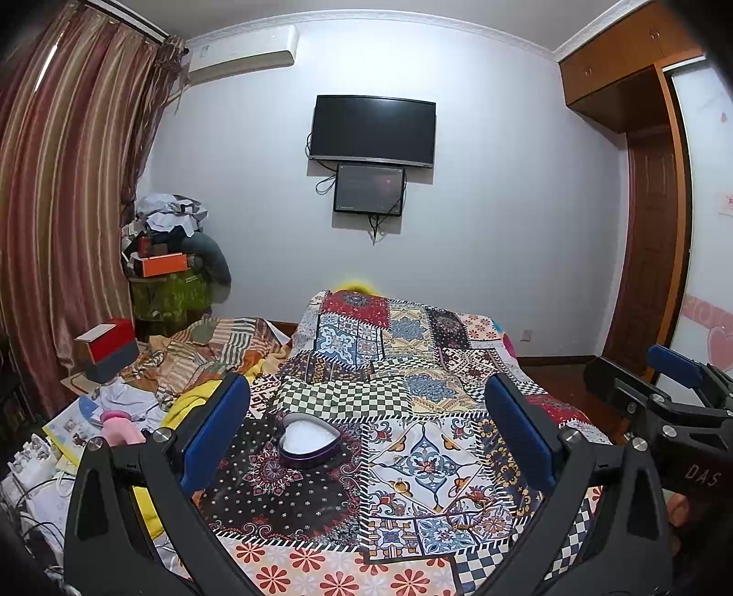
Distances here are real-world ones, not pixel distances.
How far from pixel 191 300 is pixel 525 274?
2.16m

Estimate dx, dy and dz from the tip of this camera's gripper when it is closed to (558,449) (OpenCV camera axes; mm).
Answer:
(57, 11, -70)

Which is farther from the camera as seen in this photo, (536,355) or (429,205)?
(536,355)

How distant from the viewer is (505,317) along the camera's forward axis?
1789mm

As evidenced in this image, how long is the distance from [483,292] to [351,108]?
1.42 meters

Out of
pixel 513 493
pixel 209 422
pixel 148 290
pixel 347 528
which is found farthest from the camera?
pixel 148 290

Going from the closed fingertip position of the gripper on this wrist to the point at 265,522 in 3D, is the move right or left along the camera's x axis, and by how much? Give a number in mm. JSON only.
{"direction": "left", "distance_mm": 131}

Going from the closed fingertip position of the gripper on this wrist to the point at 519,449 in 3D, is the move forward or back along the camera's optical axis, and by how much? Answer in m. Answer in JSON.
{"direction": "back", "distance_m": 0.053}

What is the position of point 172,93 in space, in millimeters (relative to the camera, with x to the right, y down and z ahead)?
(-1529, -1587, 1369)

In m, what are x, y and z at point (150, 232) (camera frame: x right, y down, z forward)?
(-1.281, -0.373, 1.270)

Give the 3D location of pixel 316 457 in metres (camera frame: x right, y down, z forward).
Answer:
(-0.074, 0.234, 0.356)

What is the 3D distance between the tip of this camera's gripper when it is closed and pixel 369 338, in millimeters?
776

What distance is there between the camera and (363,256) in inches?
67.26

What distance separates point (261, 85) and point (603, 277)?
9.607 ft

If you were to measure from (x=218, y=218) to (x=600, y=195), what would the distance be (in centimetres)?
282.6

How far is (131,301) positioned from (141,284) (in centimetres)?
17.4

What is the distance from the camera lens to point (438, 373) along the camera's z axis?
2.204 ft

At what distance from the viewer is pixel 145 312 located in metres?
1.34

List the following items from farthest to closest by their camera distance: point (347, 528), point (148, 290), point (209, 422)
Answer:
point (148, 290) > point (347, 528) > point (209, 422)

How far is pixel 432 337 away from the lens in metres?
0.93

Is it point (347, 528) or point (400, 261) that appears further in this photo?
point (400, 261)

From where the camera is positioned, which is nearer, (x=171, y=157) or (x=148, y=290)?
(x=148, y=290)

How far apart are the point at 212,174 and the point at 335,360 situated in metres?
1.61

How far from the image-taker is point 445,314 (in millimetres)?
1063

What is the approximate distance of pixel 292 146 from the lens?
1.53 metres

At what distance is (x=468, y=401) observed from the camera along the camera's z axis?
56.1 centimetres

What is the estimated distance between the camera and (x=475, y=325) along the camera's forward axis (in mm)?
1012
